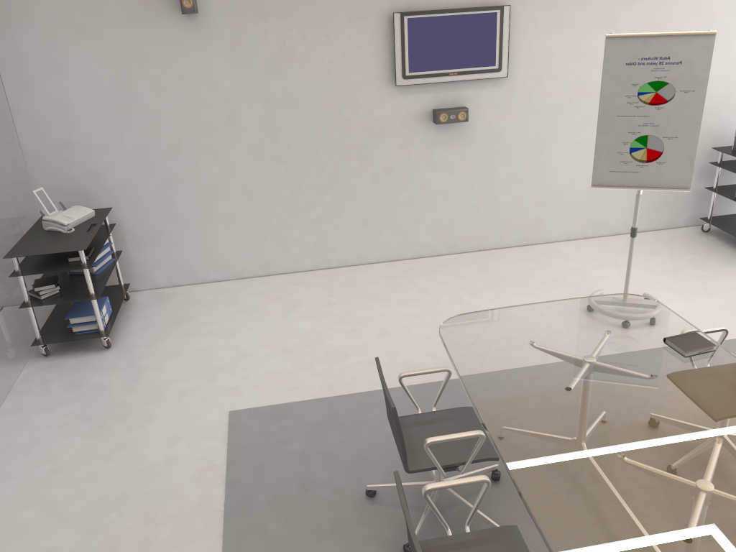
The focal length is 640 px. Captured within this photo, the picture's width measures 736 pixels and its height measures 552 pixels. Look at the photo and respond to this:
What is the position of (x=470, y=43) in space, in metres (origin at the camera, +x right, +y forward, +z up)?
(0.88, 5.46, 1.99)

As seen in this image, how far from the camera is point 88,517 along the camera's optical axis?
3.37 m

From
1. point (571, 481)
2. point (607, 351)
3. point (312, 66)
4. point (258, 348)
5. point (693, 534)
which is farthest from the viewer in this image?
point (312, 66)

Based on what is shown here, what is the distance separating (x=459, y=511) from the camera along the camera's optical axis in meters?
3.27

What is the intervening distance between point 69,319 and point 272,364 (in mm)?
1644

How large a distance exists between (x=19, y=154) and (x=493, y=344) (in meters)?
4.18

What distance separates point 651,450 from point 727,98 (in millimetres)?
4886

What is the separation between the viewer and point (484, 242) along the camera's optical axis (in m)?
6.32

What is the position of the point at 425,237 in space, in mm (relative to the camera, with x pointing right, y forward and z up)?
(562, 6190, 373)

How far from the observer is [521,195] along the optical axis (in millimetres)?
6177

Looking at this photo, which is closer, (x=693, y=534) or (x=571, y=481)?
(x=693, y=534)

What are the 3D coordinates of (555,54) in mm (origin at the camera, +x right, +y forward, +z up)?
(1674, 5678, 1969)

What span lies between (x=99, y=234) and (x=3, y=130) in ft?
3.43

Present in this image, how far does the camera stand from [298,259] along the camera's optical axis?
6.06 meters

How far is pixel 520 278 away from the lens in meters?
5.72

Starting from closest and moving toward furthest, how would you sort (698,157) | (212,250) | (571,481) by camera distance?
(571,481), (212,250), (698,157)

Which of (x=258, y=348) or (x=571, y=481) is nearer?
(x=571, y=481)

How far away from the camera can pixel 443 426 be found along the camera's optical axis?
3.23m

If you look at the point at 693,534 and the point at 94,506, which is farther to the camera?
the point at 94,506

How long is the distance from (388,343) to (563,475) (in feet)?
8.07

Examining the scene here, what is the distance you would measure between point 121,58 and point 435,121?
2.66 m

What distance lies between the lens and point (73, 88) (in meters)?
5.14

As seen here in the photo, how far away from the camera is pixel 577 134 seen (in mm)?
6016
